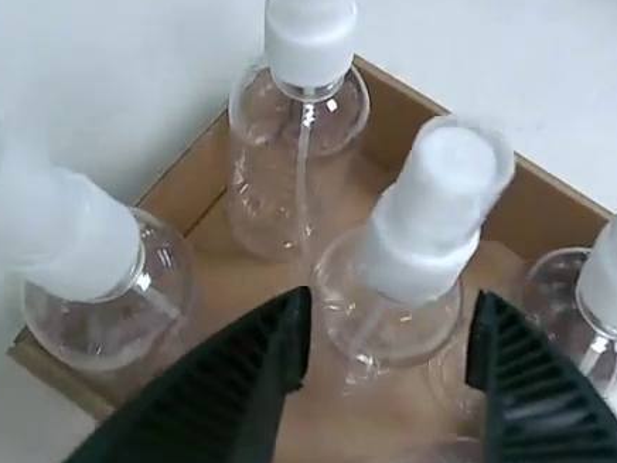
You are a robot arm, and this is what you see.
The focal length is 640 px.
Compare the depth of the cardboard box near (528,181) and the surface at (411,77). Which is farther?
surface at (411,77)
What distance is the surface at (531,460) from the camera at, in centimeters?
8.4
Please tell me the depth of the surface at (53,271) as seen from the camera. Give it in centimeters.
12.5
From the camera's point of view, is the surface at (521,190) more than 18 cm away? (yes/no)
yes
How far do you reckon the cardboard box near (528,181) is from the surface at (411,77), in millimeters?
96
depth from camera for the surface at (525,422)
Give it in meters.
0.092
